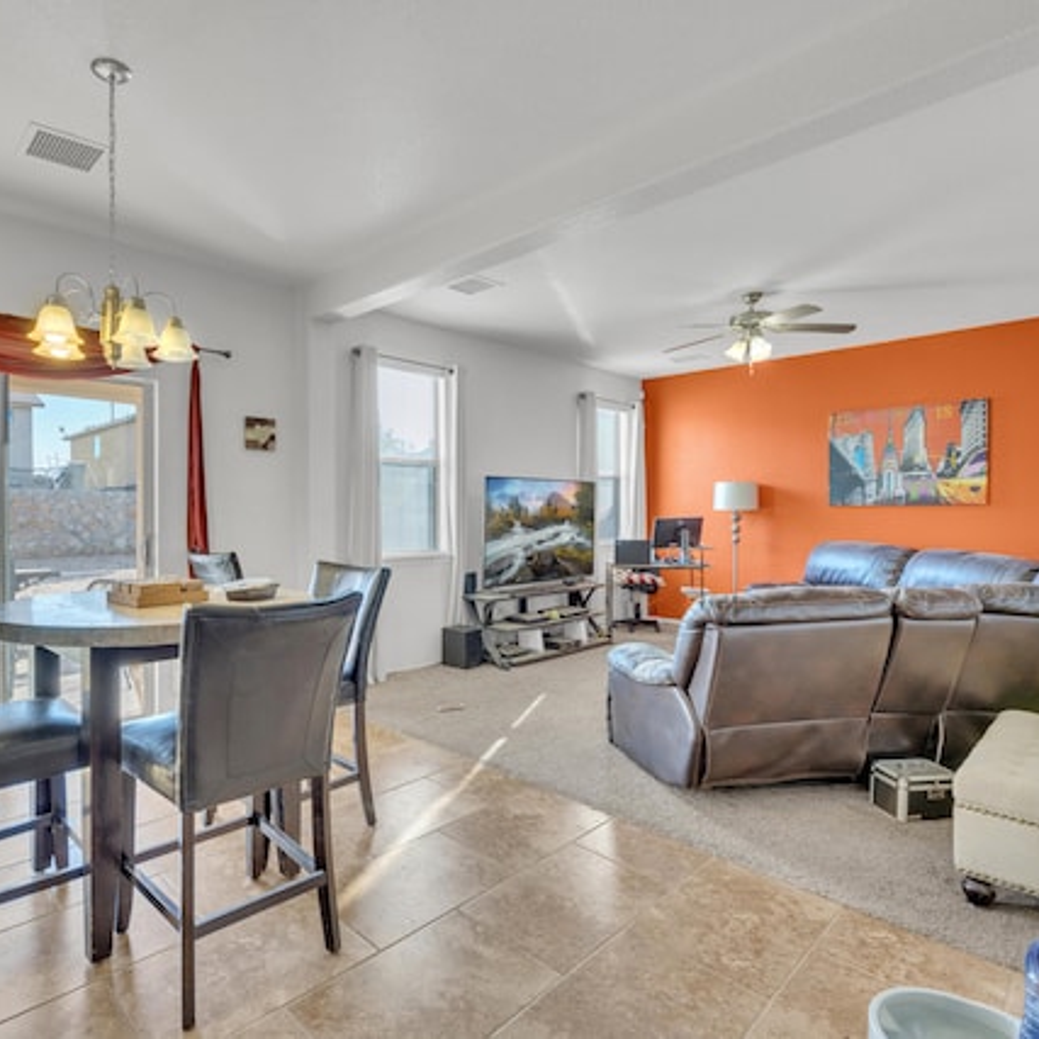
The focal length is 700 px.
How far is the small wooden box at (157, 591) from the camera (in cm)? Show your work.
Edge pixels: (107, 595), (207, 590)
Physical span: about 31.8 cm
Span in the image = sqrt((207 - 107)^2 + (595 - 590)^2) = 100 px
Depth = focal length * physical span / span in the image = 700 * 31.8 / 100 = 222.6 cm
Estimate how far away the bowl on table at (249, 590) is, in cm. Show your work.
Edge pixels: (219, 590), (278, 590)
Physical span: about 19.5 cm
Span in the image = 278 - 219 = 59 px
Depth = focal length * physical span / span in the image = 700 * 19.5 / 59 = 231.4 cm
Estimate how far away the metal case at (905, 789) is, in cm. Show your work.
Edge pixels: (868, 789), (953, 789)
Physical span: about 33.3 cm
Span in the image = 953 - 868 = 85 px
Depth = focal length * physical span / span in the image = 700 * 33.3 / 85 = 274.2 cm
